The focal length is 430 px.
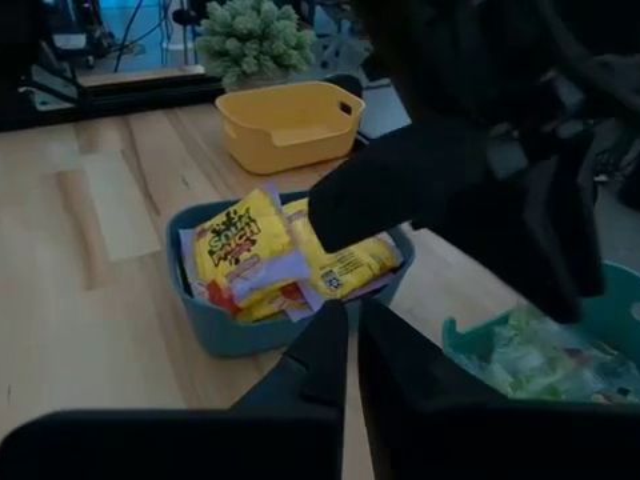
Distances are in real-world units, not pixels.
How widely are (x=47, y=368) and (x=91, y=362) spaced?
26 mm

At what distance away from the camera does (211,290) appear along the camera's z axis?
26.4 centimetres

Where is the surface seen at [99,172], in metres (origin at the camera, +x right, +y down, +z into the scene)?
(-0.235, -0.072, 0.451)

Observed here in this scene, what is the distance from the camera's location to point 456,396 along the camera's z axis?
6.0 centimetres

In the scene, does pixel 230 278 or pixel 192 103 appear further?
pixel 192 103

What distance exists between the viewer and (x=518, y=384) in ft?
0.69

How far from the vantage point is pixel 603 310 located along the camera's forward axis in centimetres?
29.0

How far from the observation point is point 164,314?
0.995 feet

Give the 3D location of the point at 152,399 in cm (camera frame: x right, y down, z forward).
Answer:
(-9.9, 9.4, 25.0)

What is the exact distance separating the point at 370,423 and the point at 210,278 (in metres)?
0.20

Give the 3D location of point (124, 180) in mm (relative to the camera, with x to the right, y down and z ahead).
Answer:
(-203, -62, 442)

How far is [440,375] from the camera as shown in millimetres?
67

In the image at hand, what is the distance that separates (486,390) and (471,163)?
0.316 ft

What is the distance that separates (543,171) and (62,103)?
58.0cm

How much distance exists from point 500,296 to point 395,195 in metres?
0.25

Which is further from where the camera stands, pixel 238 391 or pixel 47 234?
pixel 47 234

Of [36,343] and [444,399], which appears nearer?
[444,399]

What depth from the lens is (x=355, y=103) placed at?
0.51 meters

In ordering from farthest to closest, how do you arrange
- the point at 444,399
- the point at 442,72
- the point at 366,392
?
1. the point at 442,72
2. the point at 366,392
3. the point at 444,399

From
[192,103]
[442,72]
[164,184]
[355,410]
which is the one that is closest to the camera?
[442,72]

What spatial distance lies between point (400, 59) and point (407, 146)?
1.98 inches

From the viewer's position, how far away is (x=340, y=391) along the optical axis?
0.06m

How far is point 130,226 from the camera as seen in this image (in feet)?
1.25
